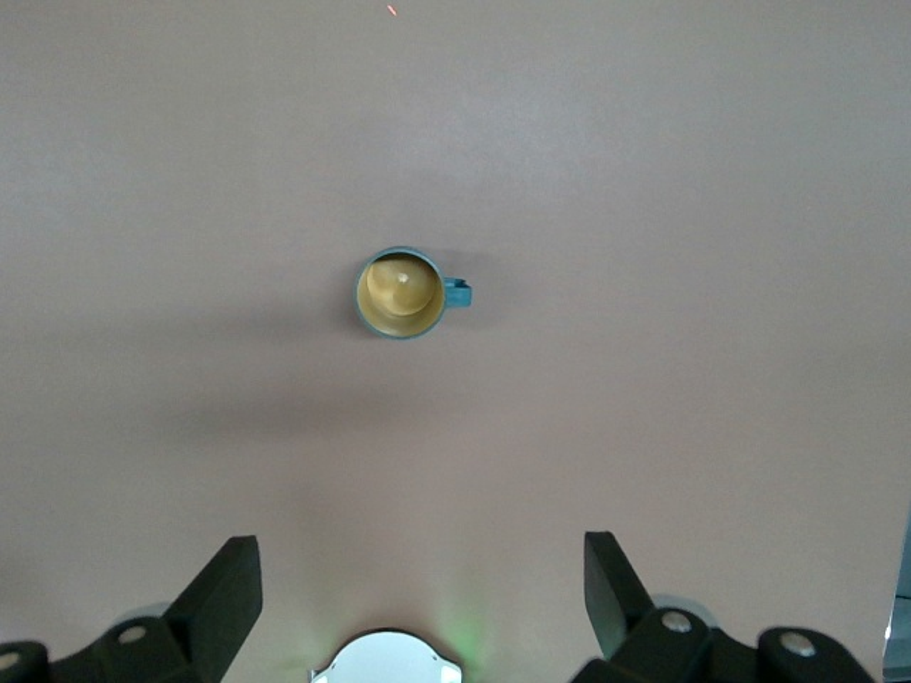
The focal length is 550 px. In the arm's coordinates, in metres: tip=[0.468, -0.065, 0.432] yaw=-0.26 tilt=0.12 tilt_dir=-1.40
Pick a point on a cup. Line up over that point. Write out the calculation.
Cup: pixel (403, 295)
Where the gripper would land: (424, 318)
Gap right in the image ~ -0.021 m
Gap up in the image ~ 0.018 m
Image right, in the arm's axes = (cos(yaw), sin(yaw)) = (cos(-0.26), sin(-0.26)) = (0.966, -0.257)
Image up, in the arm's axes = (-sin(yaw), cos(yaw)) = (0.257, 0.966)
Move = gap right * image right + gap up * image up = -0.021 * (0.966, -0.257) + 0.018 * (0.257, 0.966) = (-0.016, 0.023) m
Target = tip + move = (0.468, -0.065) + (-0.016, 0.023) = (0.452, -0.042) m
Length of the move = sqrt((-0.016)**2 + 0.023**2) = 0.028 m
Lined up already (within 0.02 m)? 0.028 >= 0.02, so no
